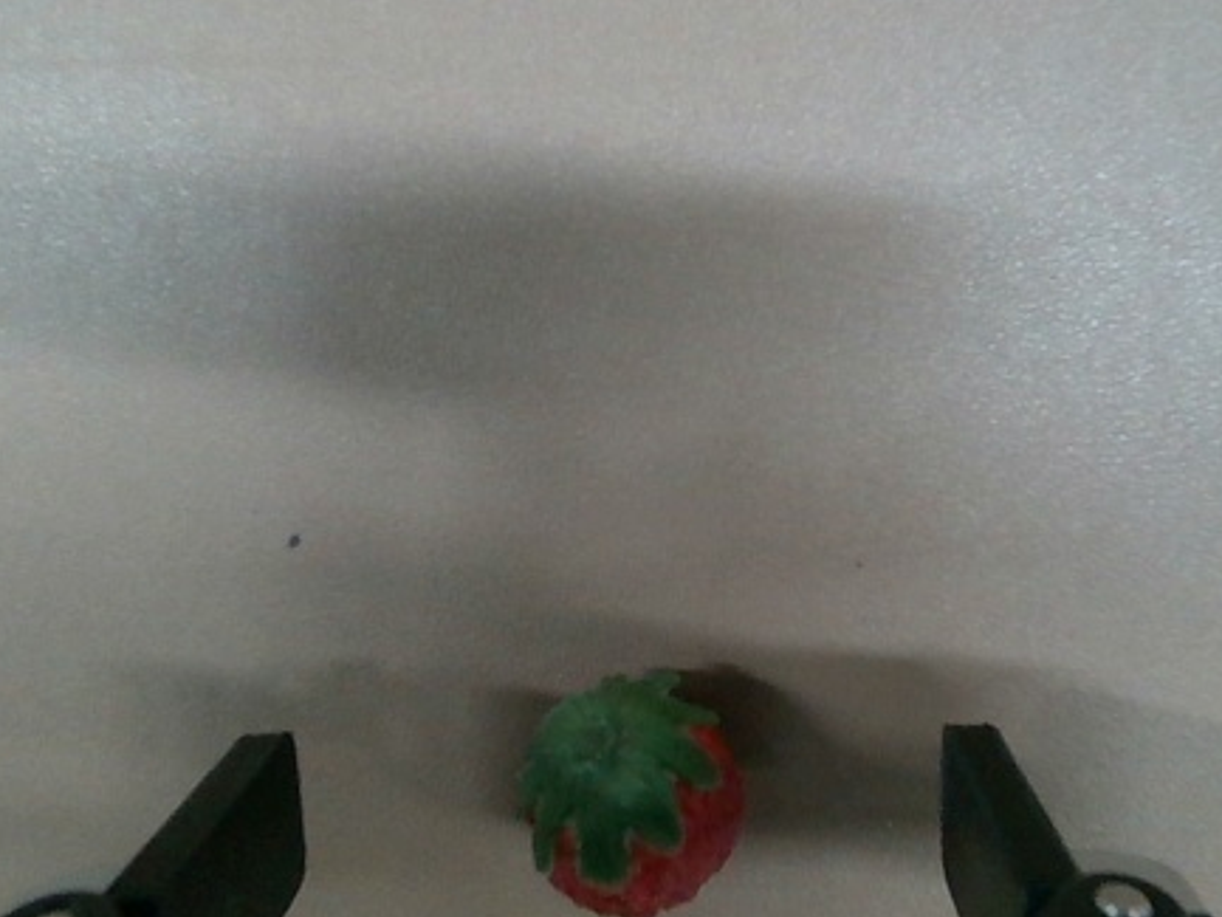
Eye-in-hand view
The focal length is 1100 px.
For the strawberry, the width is 31 millimeters.
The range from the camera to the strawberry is 144 millimeters.
